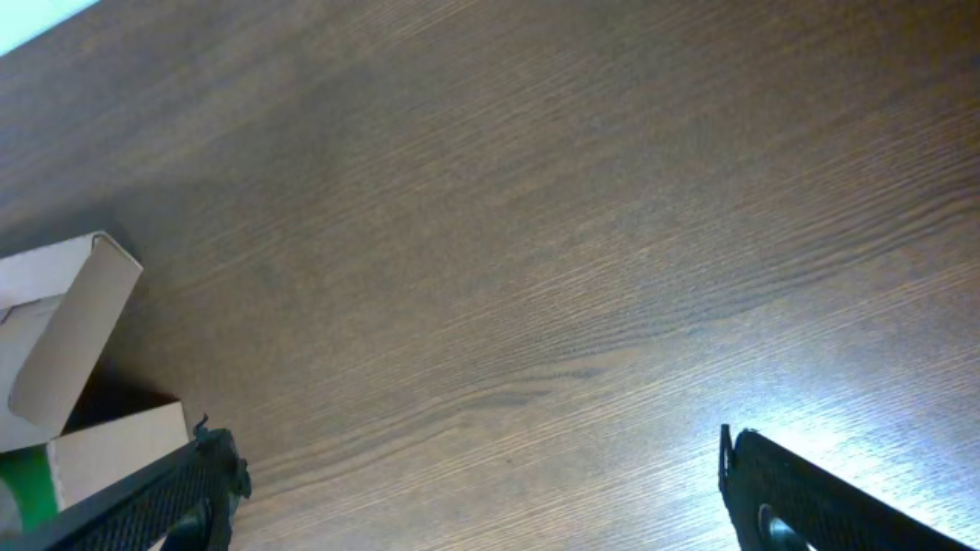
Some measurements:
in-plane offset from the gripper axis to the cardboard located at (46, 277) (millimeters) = 343 to the left, then 90 down
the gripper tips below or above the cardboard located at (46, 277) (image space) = below
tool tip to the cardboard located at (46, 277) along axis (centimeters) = 27.2
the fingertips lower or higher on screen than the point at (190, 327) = lower
